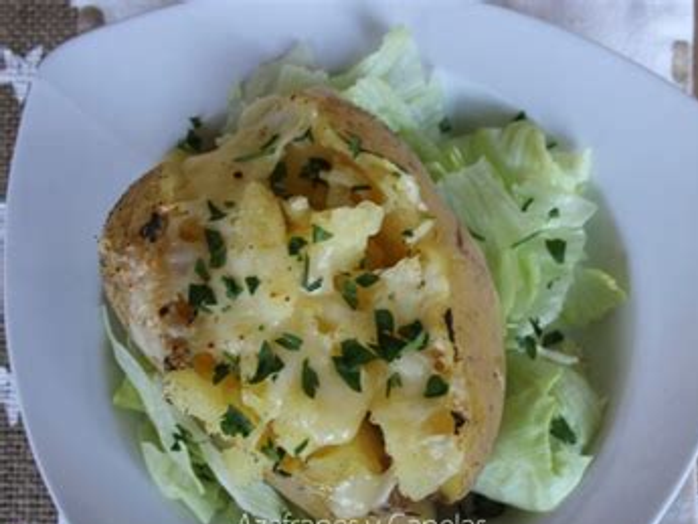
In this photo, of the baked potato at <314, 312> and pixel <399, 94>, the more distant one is pixel <399, 94>.
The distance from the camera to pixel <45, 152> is 48 cm.
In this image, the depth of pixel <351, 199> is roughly 45 cm.
